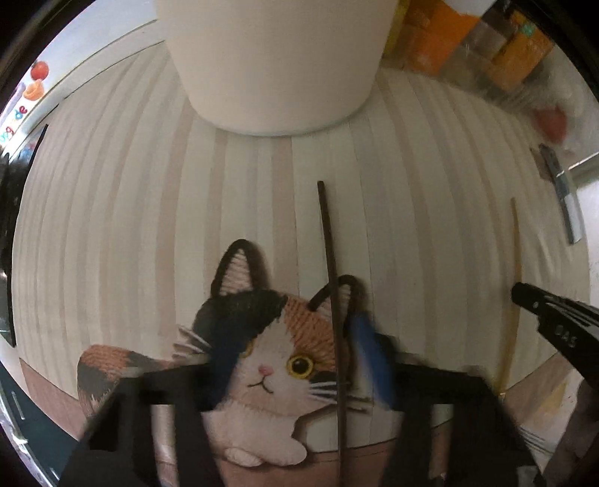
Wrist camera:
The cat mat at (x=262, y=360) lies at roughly 107 millimetres from the camera.
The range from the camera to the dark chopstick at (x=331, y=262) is 114 millimetres.
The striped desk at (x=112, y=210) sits 116 millimetres from the camera.
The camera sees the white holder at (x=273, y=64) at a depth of 85 millimetres.
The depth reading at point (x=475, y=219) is 122 millimetres.
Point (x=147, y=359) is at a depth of 104 millimetres.
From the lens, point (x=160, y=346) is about 106 millimetres away.
